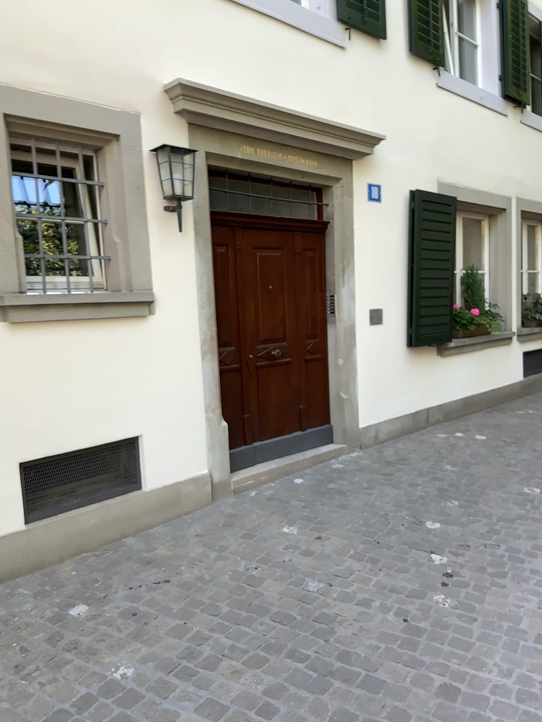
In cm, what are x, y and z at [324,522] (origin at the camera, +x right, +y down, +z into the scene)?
(34, 104, 386)

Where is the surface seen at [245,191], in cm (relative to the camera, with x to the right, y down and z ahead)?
(-20, -129, 464)

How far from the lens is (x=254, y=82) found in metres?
4.43

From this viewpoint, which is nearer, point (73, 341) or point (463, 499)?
point (73, 341)

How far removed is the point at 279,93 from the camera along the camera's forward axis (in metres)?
4.58

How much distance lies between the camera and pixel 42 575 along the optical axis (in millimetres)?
3262

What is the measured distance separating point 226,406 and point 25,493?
1.60 meters

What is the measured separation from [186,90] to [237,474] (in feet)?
8.96

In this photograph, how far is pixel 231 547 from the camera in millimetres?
3525

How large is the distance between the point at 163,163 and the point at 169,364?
1.31m

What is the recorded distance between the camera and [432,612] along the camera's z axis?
9.17 feet

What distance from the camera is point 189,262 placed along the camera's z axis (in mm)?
4113

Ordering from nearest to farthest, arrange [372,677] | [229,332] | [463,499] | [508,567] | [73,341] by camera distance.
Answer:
[372,677]
[508,567]
[73,341]
[463,499]
[229,332]

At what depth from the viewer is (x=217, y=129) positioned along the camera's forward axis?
424 centimetres

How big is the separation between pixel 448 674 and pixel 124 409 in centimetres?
233

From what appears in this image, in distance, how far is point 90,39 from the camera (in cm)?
352

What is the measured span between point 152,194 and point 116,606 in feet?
8.00

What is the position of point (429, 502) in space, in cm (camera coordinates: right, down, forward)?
(108, 98, 415)

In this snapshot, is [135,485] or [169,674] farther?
[135,485]

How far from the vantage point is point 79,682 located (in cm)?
237

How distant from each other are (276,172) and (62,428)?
101 inches

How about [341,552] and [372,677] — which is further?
[341,552]

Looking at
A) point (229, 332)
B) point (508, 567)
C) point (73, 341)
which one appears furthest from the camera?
point (229, 332)
